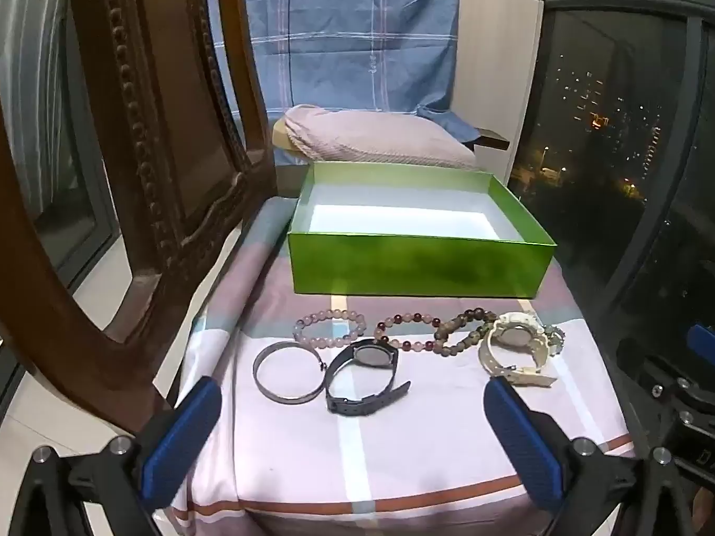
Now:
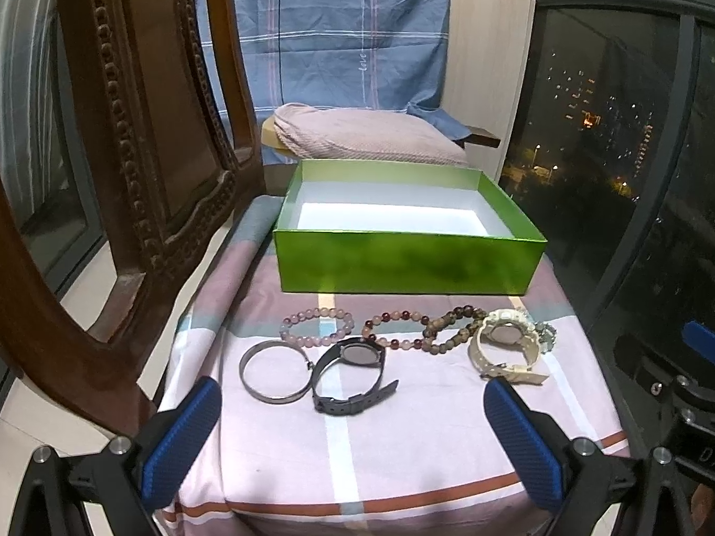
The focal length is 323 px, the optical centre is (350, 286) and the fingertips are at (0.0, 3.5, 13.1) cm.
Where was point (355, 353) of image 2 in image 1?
[368, 354]
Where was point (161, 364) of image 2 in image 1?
[174, 364]
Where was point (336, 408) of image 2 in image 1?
[349, 408]
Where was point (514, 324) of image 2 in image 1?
[524, 327]
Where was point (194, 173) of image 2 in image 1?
[208, 174]
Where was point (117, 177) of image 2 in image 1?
[134, 179]
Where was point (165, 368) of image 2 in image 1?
[179, 368]
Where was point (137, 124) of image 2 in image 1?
[152, 126]
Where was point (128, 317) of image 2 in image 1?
[145, 318]
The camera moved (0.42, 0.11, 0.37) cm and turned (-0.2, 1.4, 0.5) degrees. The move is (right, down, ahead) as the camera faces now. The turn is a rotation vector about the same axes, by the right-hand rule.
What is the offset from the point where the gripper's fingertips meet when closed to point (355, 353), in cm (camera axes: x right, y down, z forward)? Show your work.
Match in image 1: (368, 354)
Lens distortion: small
Corrected for the turn = (368, 354) rotated by (0.2, -1.4, -0.5) degrees = (361, 353)
Disparity in x = 361 - 355 = 6 px, too small to triangulate
Depth by eye ≈ 26.1 cm
Right of the camera = (x - centre x) × depth / focal length = (355 - 350) × 26.1 / 323 = 0.4 cm
Down from the camera = (y - centre y) × depth / focal length = (353 - 286) × 26.1 / 323 = 5.4 cm
From the fingertips = (right, down, depth) - fingertips = (0.4, 5.4, 26.1) - (0.0, 3.5, 13.1) = (0.4, 1.9, 13.0) cm
Would the fingertips close on that exact spot? no
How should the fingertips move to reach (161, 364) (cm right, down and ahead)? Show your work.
Match in image 1: (174, 364)
Lens distortion: too large to triangulate
Depth by eye ≈ 19.2 cm
Right of the camera ≈ -13.2 cm
Down from the camera ≈ 5.5 cm
From the fingertips = (right, down, depth) - fingertips = (-13.2, 5.5, 19.2) - (0.0, 3.5, 13.1) = (-13.2, 2.0, 6.1) cm
Would the fingertips close on that exact spot? no
